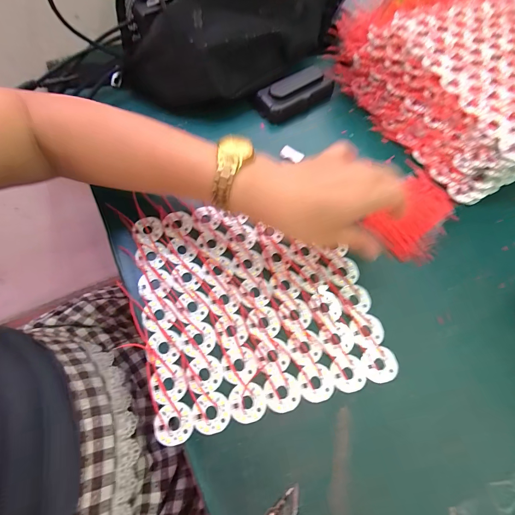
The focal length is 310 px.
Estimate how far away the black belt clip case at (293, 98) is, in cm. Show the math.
Opposite edges: (258, 113), (331, 78)
True size ≈ 10.4 cm
Size in pixels = √((331 − 258)² + (113 − 78)²) = 81 px
Depth = focal length × true size ÷ size in pixels = 310 × 10.4 ÷ 81 = 39.8 cm
